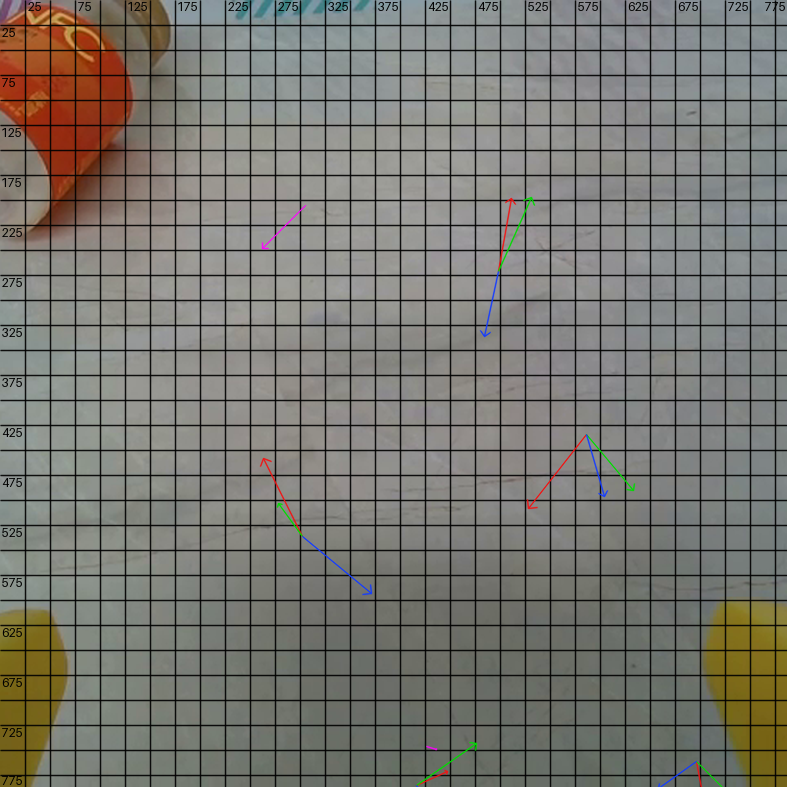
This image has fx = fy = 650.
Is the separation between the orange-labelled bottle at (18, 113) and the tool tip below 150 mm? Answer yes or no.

no

